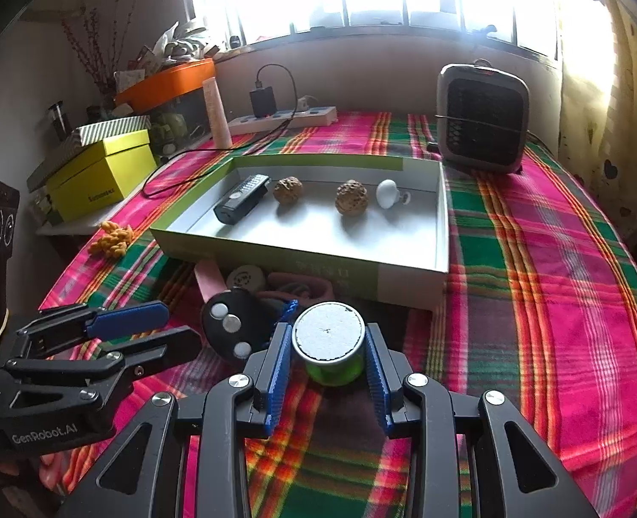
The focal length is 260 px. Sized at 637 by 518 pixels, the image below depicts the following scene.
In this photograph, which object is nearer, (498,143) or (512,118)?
(512,118)

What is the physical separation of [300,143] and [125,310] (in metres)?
0.349

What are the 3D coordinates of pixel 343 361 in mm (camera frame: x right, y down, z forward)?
(11, 43, 105)

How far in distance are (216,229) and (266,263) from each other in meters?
0.105

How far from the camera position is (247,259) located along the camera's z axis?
174mm

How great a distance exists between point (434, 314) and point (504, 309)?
0.170 feet

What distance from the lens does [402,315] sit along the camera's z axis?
0.497ft

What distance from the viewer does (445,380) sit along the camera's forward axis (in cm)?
11.7

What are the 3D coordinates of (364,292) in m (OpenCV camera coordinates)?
(0.027, 0.020, 0.155)

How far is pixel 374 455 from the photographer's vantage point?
0.097 m

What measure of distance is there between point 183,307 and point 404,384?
0.552 feet

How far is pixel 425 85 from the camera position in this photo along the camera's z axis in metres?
0.472

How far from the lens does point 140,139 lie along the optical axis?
42.1 centimetres

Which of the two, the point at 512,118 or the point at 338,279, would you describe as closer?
the point at 338,279

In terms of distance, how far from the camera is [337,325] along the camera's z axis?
11.6 centimetres

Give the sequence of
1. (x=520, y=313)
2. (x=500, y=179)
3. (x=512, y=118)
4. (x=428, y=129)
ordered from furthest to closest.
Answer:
(x=428, y=129) → (x=500, y=179) → (x=512, y=118) → (x=520, y=313)

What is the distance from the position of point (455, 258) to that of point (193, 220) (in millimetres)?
251

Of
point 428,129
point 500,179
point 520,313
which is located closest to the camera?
point 520,313

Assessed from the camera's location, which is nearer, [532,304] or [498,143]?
[532,304]

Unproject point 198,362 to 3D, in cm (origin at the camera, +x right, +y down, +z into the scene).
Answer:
(-7.7, 6.5, 14.5)

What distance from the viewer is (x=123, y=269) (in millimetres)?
231

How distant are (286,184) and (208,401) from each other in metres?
0.208

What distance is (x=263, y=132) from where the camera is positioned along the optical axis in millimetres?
493
